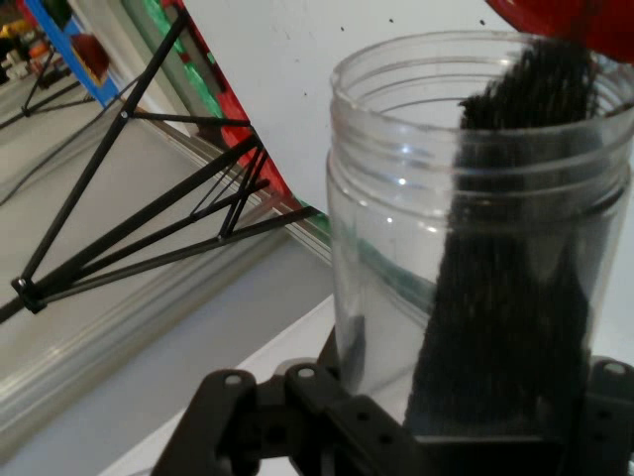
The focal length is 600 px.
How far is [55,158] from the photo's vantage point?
2.899 metres

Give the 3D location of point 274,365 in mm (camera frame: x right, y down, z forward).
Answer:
(-64, 193, 910)

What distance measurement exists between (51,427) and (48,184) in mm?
1772

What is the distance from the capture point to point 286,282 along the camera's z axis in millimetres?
1085

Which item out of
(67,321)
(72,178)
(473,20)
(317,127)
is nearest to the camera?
(473,20)

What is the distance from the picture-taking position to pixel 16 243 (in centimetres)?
221.7

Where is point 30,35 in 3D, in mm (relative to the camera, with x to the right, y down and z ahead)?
(-1684, -1195, 3550)

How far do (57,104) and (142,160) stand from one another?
1.189m

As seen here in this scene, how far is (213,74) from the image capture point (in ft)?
3.333

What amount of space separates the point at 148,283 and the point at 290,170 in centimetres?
48.3

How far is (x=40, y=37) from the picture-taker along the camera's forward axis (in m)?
3.581

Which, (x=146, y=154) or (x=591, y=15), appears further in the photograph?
(x=146, y=154)

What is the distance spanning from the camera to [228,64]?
740 mm

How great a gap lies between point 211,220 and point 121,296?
0.805 ft

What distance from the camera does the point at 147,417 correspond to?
968mm

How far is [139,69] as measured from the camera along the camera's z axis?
1372mm

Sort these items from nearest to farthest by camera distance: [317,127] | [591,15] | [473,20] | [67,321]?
[591,15]
[473,20]
[317,127]
[67,321]

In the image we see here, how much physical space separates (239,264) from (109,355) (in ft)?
0.955

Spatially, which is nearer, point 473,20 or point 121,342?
point 473,20

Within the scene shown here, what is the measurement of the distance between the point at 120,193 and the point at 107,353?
0.992 metres

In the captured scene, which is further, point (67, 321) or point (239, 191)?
point (67, 321)

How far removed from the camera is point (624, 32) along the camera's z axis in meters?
0.173

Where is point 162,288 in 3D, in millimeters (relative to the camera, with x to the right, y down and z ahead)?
(-291, 94, 1135)
